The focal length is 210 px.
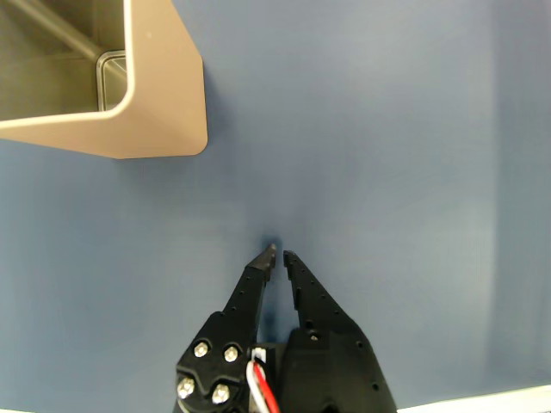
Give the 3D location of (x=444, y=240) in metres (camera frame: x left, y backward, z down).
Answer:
(-0.132, -0.159, 0.026)

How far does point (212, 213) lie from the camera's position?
162 millimetres

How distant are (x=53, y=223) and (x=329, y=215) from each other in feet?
0.706

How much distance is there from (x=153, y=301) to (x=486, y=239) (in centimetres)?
25.9

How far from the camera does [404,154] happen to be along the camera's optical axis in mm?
158

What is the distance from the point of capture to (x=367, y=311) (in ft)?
0.531

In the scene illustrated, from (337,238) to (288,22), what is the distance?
0.543 feet

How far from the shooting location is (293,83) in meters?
0.158

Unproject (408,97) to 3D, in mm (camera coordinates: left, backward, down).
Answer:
(-103, -156, -81)

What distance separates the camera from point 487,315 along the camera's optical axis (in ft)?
0.522

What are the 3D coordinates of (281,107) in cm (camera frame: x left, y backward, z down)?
(-0.9, -15.9, -7.4)

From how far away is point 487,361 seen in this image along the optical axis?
0.160m

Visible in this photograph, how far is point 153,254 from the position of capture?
0.164 metres

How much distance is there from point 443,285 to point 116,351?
260mm

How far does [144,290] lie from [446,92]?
10.79 inches

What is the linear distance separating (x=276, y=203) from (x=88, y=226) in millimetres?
148

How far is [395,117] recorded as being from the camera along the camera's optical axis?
15.7 centimetres

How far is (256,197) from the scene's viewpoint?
16.1cm
